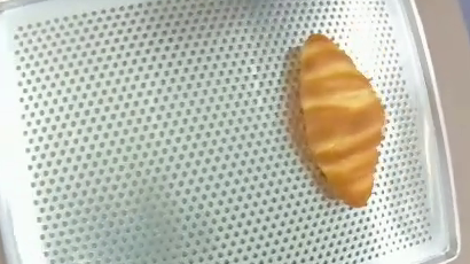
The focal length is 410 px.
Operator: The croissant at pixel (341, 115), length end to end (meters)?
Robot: Roughly 0.137 m.
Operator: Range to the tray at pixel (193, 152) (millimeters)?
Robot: Depth: 331 mm.
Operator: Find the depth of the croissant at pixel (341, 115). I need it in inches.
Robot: Around 12.0 in.
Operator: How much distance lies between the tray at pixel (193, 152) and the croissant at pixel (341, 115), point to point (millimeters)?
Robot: Somewhere around 120 mm.
